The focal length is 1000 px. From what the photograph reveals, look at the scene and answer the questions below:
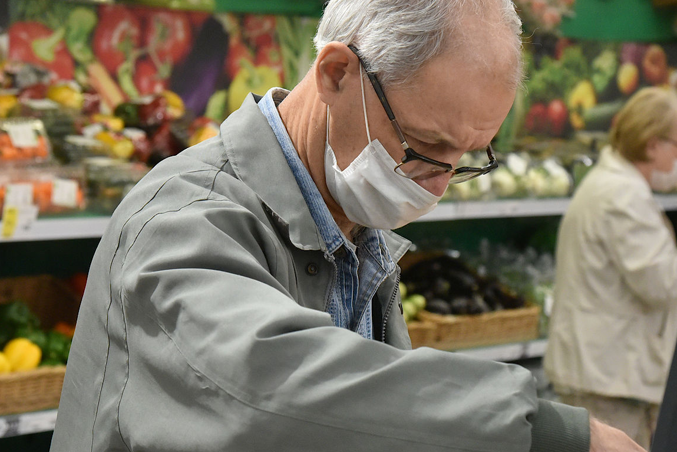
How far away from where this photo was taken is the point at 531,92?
4.53 m

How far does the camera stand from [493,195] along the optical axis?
12.8 feet

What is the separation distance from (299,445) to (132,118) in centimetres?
273

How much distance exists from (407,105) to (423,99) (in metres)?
0.03

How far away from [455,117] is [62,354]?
217 centimetres

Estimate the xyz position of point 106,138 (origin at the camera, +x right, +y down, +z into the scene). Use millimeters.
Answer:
(-728, -274, 3211)

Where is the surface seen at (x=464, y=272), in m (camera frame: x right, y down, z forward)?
(0.52, 0.19, 4.12)

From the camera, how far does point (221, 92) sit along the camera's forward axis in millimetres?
3776

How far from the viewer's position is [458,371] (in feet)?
2.86

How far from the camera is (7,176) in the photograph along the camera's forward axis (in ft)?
9.34

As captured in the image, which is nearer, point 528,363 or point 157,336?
point 157,336

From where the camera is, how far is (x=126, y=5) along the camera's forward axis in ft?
11.6

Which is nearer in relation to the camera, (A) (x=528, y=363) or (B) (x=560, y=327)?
(B) (x=560, y=327)

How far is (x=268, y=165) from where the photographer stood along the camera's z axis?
1301mm

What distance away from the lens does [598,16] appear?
5.03m

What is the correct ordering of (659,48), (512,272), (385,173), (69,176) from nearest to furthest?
(385,173), (69,176), (512,272), (659,48)

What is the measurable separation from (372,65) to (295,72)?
2656mm

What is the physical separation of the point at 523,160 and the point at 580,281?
2.81 ft

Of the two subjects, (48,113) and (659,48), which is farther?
(659,48)

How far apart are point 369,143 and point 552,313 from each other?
7.74ft

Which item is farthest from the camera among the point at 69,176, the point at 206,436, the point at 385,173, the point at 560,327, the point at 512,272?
the point at 512,272

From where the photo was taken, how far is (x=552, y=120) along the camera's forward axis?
15.2ft

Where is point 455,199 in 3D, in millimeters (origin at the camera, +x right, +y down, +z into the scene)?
(435, -98, 3730)
